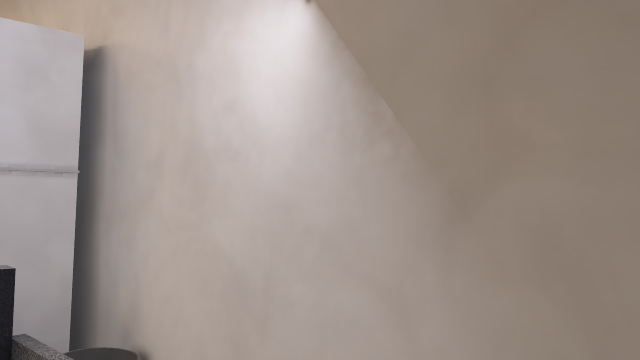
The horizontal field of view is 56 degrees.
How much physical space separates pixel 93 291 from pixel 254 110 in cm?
137.3

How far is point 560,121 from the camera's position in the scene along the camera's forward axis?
1376 millimetres

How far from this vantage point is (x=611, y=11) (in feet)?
4.290

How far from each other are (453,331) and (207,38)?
1.431 m

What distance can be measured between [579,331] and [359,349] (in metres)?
0.645

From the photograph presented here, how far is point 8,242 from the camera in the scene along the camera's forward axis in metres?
2.564

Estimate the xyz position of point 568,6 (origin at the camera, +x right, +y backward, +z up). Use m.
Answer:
(0.571, -1.371, 0.398)

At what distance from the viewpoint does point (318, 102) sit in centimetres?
189.3

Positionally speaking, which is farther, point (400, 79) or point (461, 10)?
point (400, 79)

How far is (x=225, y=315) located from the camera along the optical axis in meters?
2.174

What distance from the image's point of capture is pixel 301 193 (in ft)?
6.336

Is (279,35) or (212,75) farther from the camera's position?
(212,75)

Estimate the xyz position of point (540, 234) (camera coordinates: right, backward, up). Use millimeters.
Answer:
(517, -1399, -128)

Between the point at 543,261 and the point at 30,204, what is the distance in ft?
7.145

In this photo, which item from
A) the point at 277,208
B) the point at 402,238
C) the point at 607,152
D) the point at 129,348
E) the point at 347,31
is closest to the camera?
the point at 607,152

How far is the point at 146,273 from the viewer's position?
8.329 ft

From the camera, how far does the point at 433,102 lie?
1.607m

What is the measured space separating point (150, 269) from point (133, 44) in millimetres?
1001

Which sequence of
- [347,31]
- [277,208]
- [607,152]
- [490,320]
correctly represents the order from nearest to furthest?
1. [607,152]
2. [490,320]
3. [347,31]
4. [277,208]

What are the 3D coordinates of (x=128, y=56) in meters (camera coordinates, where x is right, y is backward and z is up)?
(-0.864, -2.693, 0.557)

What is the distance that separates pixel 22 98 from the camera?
8.467ft

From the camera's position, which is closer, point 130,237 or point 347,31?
point 347,31

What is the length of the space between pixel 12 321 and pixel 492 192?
1.928m
